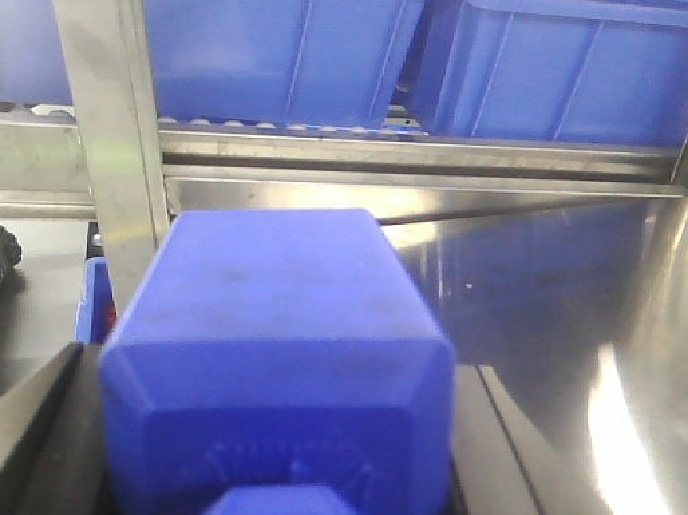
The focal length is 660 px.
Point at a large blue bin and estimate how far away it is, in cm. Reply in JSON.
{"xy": [277, 355], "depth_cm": 7.6}
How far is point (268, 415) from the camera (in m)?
0.07
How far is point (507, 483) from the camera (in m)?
0.08
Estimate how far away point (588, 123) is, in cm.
73.0
